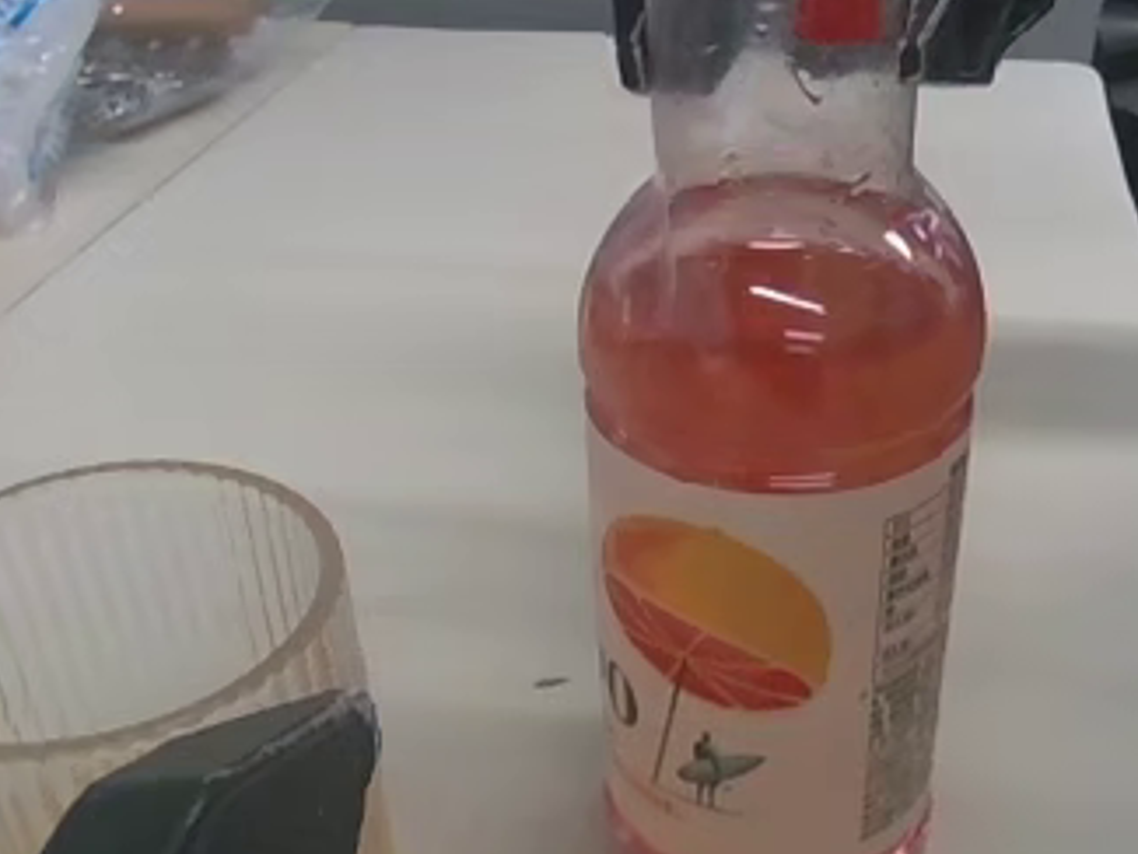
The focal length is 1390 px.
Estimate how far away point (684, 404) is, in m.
0.195
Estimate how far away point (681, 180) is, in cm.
19.6
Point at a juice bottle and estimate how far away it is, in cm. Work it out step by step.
Pixel: (782, 295)
Edges: (583, 360), (978, 360)
Span in the image = 978 − 583 = 395 px
Physical span ≈ 5.8 cm
Depth = focal length × physical span ÷ span in the image = 1390 × 5.8 ÷ 395 = 20.4 cm
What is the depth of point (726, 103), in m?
0.186
